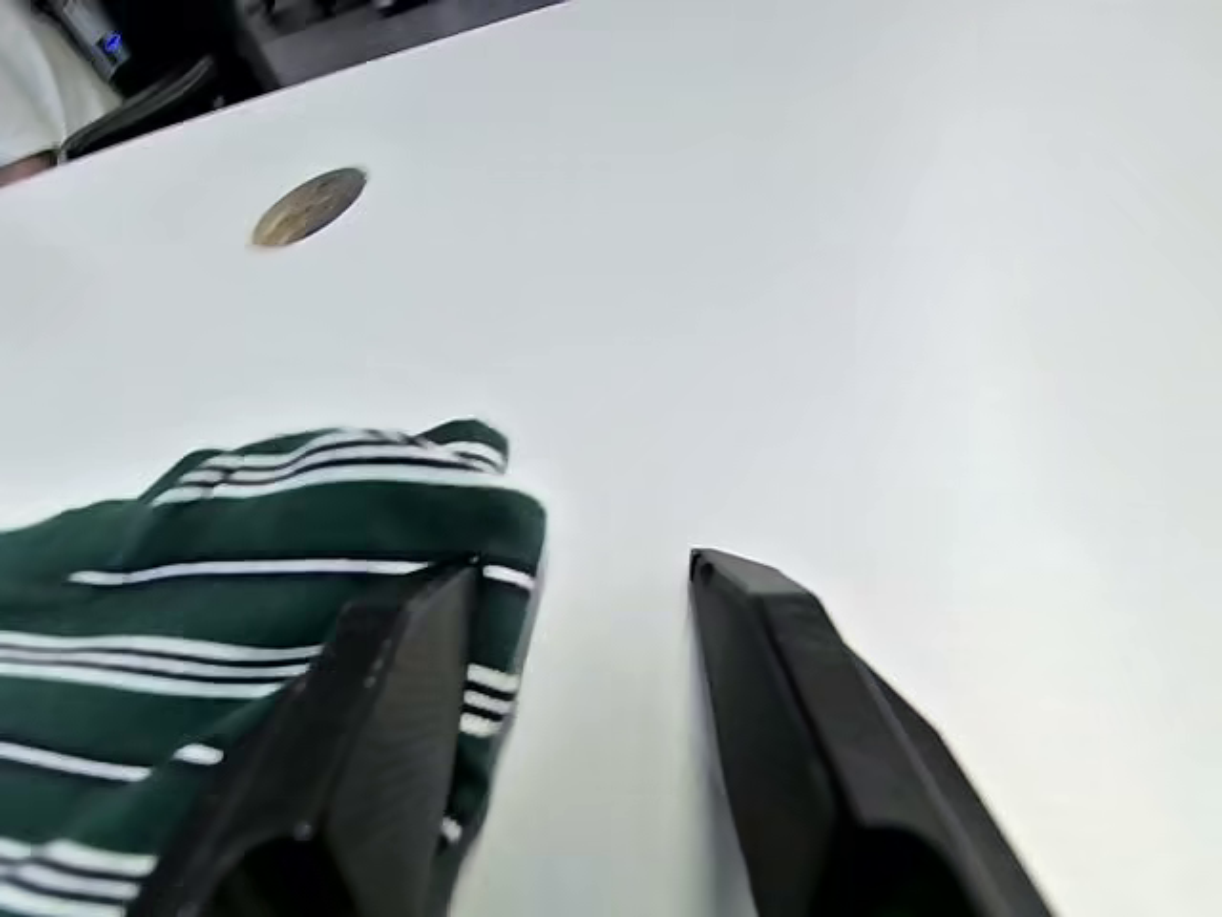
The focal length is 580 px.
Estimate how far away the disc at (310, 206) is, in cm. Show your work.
Actual span ≈ 5.5 cm
Opposite edges: (254, 245), (363, 172)
Apparent span = √((363 − 254)² + (245 − 172)²) = 131 px
Distance from the camera = focal length × actual span ÷ apparent span = 580 × 5.5 ÷ 131 = 24.4 cm
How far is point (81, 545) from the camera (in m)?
0.142
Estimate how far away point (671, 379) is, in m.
0.137
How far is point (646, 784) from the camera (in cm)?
9.1
